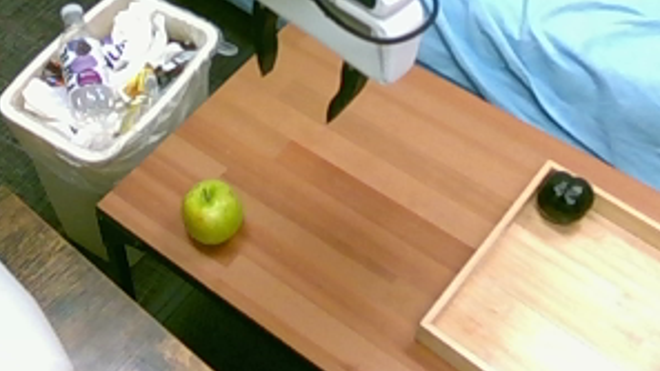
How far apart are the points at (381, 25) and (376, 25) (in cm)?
0.4
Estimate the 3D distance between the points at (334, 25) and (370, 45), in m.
0.04
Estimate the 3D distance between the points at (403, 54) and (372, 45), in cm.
3.0
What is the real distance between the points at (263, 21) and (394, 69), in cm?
16.0
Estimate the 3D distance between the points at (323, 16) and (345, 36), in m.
0.03
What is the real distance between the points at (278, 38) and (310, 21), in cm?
8.6
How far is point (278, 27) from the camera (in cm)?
87.9
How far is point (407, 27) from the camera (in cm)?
75.5
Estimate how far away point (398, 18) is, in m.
0.75
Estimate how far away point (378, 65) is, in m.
0.76
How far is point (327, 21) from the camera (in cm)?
79.3
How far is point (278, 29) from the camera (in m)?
0.88
